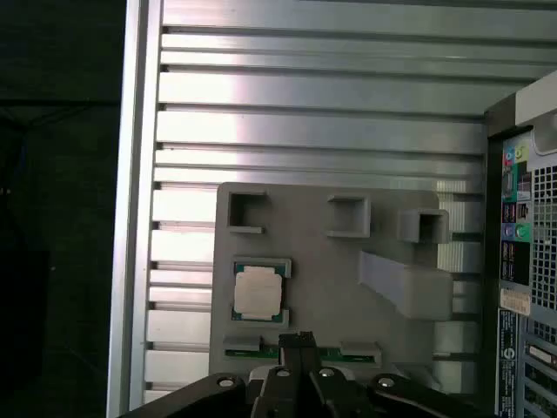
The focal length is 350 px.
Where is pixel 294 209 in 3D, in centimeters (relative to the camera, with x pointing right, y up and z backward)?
(1.7, 0.3, -33.7)

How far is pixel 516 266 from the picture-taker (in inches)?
11.88

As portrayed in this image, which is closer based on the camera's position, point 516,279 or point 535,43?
point 516,279

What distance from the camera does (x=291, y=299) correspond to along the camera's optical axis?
335mm

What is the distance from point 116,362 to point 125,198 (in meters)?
0.163

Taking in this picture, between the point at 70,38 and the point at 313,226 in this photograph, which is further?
the point at 70,38

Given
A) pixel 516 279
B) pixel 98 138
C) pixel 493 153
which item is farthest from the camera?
pixel 98 138

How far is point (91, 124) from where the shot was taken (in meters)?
1.185

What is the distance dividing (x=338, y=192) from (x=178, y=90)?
19.1cm

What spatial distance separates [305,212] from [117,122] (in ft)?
3.513

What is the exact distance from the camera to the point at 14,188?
118.4cm

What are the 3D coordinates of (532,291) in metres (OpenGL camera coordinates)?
(0.211, -0.065, -0.282)

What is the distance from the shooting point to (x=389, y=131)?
34.6 cm

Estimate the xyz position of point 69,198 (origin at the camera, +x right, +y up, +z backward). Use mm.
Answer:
(-718, 47, -1185)

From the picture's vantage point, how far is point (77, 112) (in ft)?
3.854

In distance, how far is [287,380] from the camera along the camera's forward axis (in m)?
0.104

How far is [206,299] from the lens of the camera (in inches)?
13.45

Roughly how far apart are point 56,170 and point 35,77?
336 mm

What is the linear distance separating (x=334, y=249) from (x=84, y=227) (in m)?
1.108

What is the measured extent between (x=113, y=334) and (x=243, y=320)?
133 millimetres

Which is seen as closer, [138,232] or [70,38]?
[138,232]

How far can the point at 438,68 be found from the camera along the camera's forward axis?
13.68 inches

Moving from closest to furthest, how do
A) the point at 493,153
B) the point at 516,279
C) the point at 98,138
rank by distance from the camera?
the point at 516,279 < the point at 493,153 < the point at 98,138
